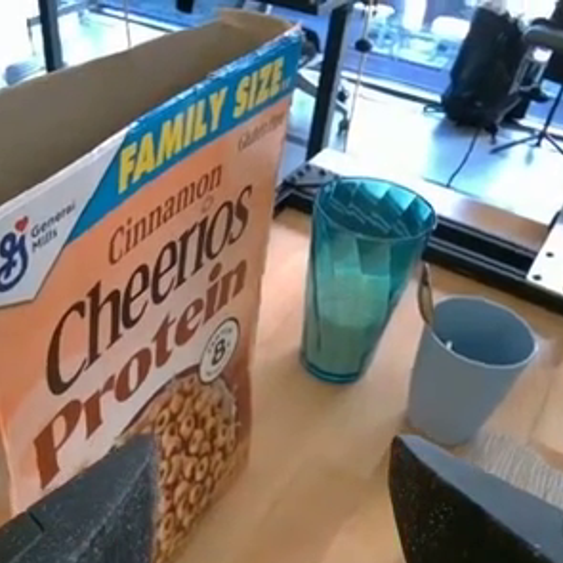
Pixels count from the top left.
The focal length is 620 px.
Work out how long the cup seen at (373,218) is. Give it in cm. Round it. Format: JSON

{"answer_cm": 17}

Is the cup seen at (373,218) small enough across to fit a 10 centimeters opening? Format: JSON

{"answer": true}

